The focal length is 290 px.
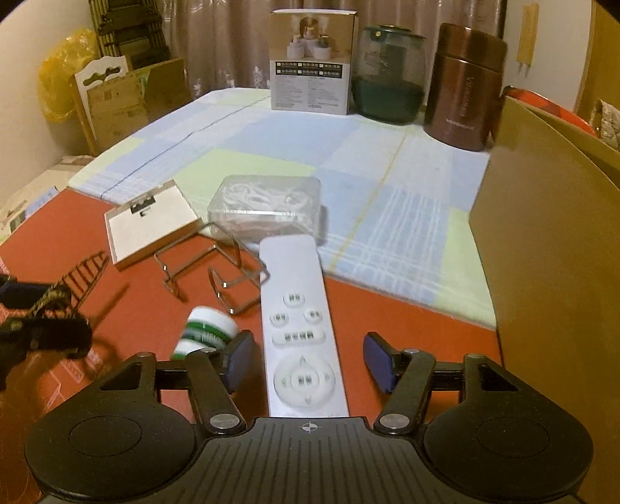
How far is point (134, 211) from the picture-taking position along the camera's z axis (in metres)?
0.253

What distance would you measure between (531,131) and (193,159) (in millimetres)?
351

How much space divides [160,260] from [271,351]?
0.127m

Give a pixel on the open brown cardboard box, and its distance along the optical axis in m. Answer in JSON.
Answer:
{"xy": [550, 233], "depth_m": 0.115}

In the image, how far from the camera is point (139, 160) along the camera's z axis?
0.334 meters

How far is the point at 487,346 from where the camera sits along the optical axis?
163 mm

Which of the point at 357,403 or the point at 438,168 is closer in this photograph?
the point at 357,403

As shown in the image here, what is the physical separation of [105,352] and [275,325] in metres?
0.120

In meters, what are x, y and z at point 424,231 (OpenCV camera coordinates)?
(0.100, -0.032, 0.237)

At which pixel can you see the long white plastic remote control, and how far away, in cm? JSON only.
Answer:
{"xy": [300, 333], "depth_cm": 15.5}

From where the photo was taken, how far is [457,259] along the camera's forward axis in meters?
0.215

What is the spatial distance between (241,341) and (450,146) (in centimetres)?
41.3

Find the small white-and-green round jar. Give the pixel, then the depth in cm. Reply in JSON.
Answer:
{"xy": [205, 333], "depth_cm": 13.9}

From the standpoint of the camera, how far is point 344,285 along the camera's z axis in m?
0.198

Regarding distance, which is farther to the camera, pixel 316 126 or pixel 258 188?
pixel 316 126

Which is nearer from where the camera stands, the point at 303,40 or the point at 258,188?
the point at 258,188

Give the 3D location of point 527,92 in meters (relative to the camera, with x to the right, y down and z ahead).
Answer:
(0.348, -0.280, 0.298)

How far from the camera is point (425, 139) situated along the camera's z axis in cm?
38.4

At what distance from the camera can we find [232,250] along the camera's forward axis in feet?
0.726

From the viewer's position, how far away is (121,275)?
19.9 cm
